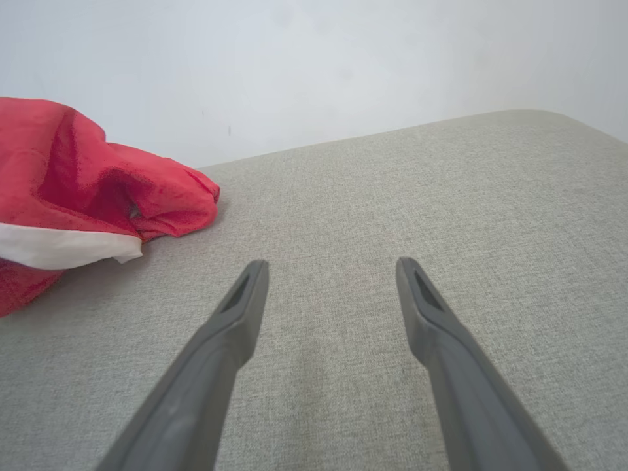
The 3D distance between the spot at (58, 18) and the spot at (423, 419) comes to 70.8 centimetres.
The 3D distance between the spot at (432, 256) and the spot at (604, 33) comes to 60.8 centimetres.
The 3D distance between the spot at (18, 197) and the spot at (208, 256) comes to 11.2 centimetres.
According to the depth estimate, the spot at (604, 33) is 49.3 centimetres from the camera.
